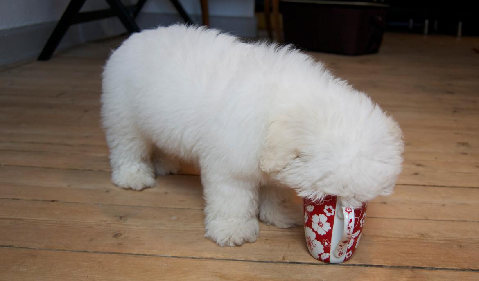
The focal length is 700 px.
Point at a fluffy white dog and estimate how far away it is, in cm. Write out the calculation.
Pixel: (242, 128)
Edge pixels: (104, 89), (398, 168)
Span in pixels = √((398 − 104)² + (168 − 89)²) = 304 px
Physical span ≈ 44.6 cm
Depth = focal length × physical span ÷ span in pixels = 700 × 44.6 ÷ 304 = 102.7 cm
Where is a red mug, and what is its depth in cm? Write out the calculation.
Pixel: (332, 229)
Edge pixels: (324, 197), (341, 261)
Span in pixels = √((341 − 324)² + (261 − 197)²) = 66 px
Physical span ≈ 9.3 cm
Depth = focal length × physical span ÷ span in pixels = 700 × 9.3 ÷ 66 = 98.6 cm
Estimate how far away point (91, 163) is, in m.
1.335
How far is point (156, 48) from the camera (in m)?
1.128
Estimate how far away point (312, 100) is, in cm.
95.0
